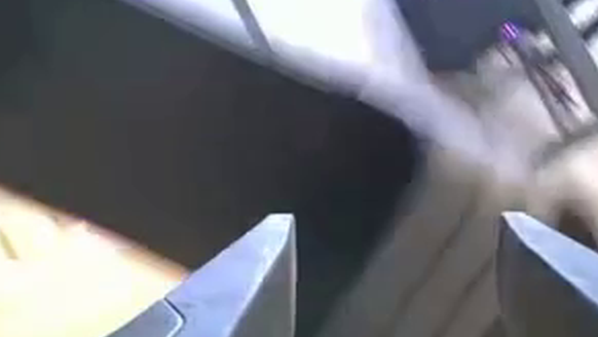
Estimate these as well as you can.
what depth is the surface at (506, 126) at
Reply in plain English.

Roughly 334 centimeters.

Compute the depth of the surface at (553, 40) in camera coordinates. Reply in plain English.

Estimated at 317 centimeters.

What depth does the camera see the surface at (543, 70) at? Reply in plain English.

It's 331 centimeters away.

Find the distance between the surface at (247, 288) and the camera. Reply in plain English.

That's 8 centimeters.

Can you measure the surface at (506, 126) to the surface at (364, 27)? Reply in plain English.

Close to 96 centimeters.

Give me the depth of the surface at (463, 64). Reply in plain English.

320 centimeters.

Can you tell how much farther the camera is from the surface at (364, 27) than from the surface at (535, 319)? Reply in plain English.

I'd say 285 centimeters.

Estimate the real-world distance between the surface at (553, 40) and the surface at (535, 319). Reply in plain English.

approx 338 centimeters

